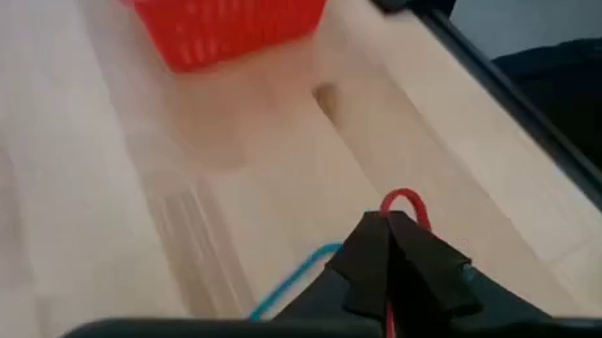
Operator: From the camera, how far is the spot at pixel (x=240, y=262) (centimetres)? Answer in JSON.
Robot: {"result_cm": 18}
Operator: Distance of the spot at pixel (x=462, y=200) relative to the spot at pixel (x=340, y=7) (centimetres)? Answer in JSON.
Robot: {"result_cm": 15}
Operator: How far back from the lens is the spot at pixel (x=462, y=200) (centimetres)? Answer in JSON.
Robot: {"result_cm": 19}
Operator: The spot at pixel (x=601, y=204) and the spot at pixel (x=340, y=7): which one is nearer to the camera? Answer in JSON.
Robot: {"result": "spot at pixel (x=601, y=204)"}
